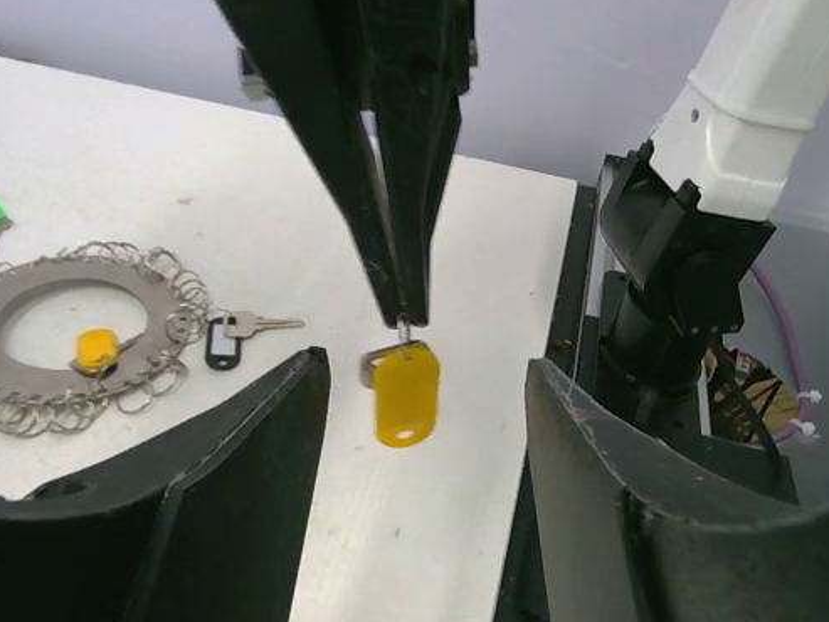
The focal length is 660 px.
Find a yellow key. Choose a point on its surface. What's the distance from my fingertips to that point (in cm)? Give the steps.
Where the fingertips would meet: at (423, 369), depth ≈ 14.9 cm
Yellow key: at (96, 345), depth ≈ 40.7 cm
Forward = object depth - fingertip depth = 40.7 - 14.9 = 25.8 cm
Right of the fingertips ≈ -21.1 cm
Down from the fingertips ≈ 1.5 cm
Total distance = sqrt(forward^2 + right^2 + down^2) = sqrt(25.8^2 + (-21.1)^2 + 1.5^2) = 33.4 cm
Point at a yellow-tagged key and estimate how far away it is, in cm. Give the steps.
Pixel: (409, 370)
Opposite edges: (406, 345), (406, 446)
Apparent span = 446 - 345 = 101 px
True span ≈ 3.3 cm
Distance from the camera = focal length * true span / apparent span = 660 * 3.3 / 101 = 21.6 cm
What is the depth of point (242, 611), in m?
0.09
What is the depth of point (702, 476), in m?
0.08
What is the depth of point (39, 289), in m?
0.44
